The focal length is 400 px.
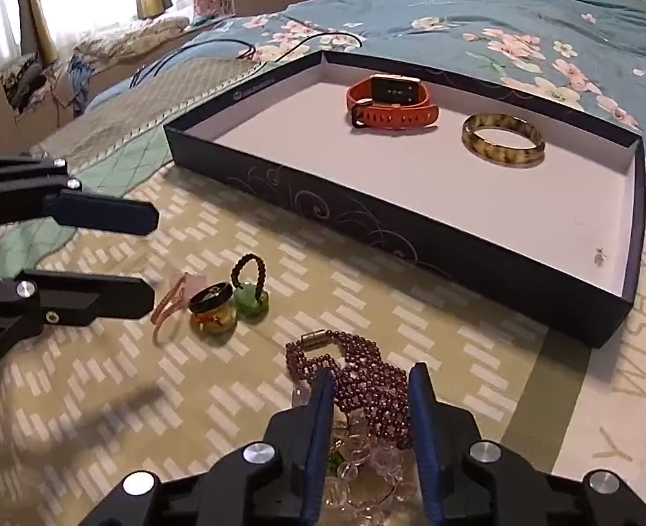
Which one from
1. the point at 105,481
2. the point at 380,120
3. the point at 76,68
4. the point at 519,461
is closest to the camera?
the point at 519,461

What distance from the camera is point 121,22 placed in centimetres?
194.4

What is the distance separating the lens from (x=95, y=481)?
4.84 inches

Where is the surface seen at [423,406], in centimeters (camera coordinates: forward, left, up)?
(9.3, -2.5, -3.6)

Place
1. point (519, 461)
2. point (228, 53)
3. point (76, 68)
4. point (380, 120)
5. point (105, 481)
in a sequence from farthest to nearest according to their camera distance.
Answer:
point (76, 68), point (228, 53), point (380, 120), point (105, 481), point (519, 461)

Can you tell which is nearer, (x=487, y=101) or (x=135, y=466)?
(x=135, y=466)

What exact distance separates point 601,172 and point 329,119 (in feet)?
0.697

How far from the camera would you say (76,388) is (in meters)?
0.154

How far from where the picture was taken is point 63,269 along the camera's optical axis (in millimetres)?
214

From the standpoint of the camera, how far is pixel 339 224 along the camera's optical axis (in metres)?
0.202

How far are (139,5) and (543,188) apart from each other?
2.702m

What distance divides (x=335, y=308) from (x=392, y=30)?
92.1 cm

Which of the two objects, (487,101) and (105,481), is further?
(487,101)

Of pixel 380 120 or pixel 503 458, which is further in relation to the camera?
pixel 380 120

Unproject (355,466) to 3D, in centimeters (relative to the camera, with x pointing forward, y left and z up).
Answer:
(12.0, -0.9, -6.8)

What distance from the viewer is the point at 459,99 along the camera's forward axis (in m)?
0.294

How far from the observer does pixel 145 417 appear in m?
0.144

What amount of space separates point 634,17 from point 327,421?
194.8 cm

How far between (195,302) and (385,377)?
0.296 ft

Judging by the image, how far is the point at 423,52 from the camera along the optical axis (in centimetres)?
55.5

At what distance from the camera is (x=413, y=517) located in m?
0.108

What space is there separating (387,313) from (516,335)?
57 mm

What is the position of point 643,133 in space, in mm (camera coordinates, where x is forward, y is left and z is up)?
(437, -482, 210)
